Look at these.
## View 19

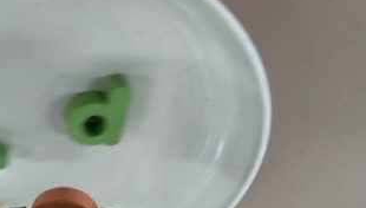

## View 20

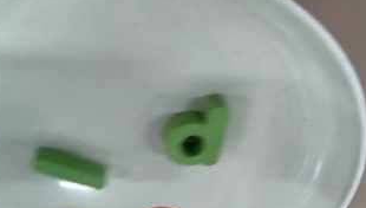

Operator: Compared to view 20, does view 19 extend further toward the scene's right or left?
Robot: Right
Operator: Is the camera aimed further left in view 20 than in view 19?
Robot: Yes
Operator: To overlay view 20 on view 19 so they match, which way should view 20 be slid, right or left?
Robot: Left
